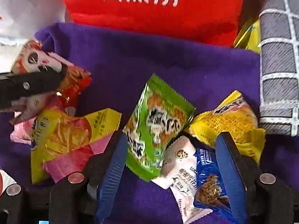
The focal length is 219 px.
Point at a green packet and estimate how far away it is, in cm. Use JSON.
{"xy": [156, 123], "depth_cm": 17.8}
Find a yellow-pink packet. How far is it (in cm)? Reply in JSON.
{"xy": [64, 137], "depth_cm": 16.6}
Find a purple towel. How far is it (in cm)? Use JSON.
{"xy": [153, 66], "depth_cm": 25.9}
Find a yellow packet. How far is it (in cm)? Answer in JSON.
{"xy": [227, 119], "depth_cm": 17.4}
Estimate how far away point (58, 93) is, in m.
0.203
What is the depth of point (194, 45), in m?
0.238
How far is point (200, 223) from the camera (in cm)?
16.2
